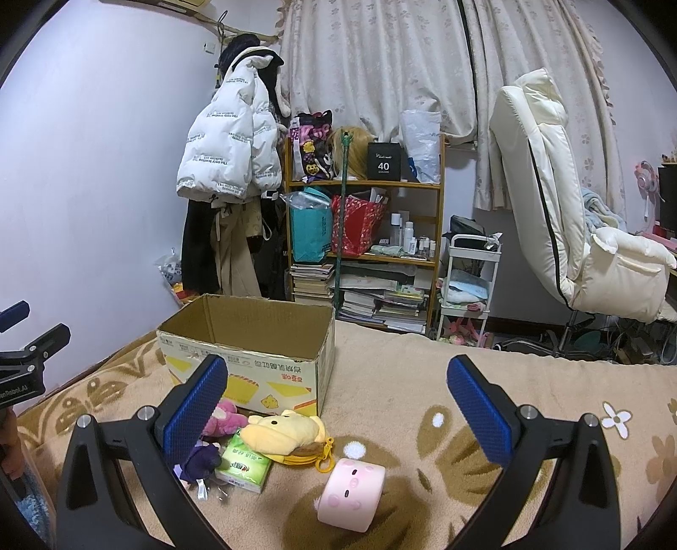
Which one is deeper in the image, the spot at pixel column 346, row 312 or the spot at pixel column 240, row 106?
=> the spot at pixel column 346, row 312
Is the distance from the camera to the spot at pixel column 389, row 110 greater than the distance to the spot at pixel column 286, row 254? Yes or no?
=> no
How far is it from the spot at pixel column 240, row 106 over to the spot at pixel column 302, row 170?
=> about 41.1 centimetres
